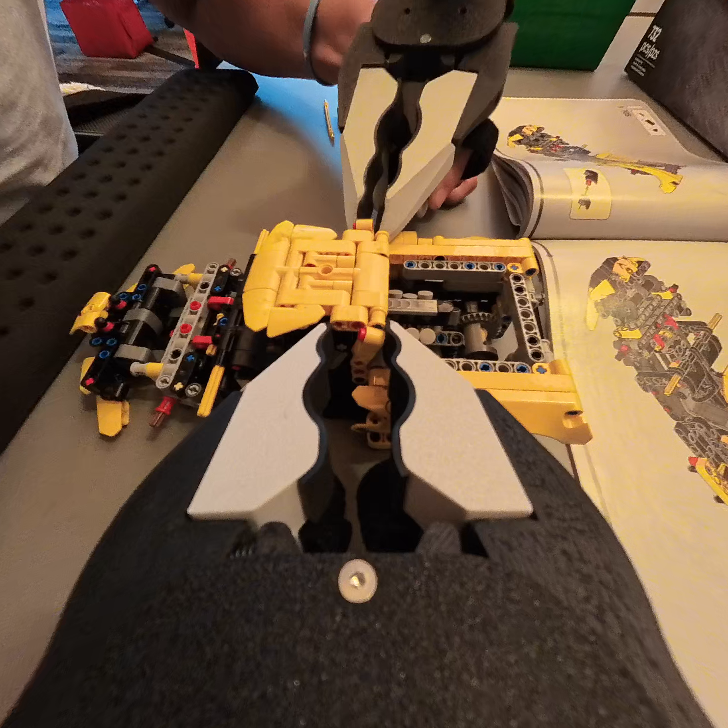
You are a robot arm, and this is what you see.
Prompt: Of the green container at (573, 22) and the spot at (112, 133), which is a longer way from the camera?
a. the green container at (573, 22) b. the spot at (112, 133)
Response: a

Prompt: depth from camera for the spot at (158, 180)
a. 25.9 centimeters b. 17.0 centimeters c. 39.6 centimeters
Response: a

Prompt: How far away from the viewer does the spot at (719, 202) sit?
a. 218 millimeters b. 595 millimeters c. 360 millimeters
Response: a

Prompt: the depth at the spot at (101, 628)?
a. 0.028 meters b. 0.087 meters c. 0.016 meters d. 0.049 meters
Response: d

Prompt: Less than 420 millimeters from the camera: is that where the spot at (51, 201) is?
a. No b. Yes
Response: b

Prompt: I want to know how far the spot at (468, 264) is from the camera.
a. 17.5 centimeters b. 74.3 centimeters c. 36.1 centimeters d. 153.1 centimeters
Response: a

